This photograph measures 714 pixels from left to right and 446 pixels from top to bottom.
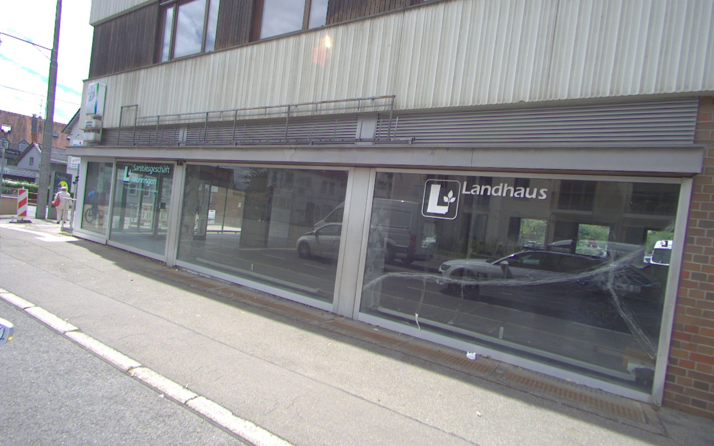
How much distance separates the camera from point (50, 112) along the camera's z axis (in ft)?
63.4

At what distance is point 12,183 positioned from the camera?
33.8 m

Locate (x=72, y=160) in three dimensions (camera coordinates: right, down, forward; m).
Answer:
(-32.69, -7.96, 41.94)

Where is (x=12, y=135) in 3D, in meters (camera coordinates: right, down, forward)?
(-57.18, -15.45, 60.64)

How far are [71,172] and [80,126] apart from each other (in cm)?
520

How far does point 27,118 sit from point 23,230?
73404 mm

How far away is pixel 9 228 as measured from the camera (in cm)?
1233

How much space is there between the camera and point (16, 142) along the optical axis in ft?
198

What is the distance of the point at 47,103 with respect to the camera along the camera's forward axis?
758 inches

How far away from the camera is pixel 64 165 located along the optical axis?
42.5 m

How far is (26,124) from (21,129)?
168 cm

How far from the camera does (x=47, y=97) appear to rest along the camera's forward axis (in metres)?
19.2

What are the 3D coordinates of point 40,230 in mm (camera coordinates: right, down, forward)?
(-10569, -90, 12197)

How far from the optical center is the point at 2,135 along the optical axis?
196ft

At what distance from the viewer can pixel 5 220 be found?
1644 cm
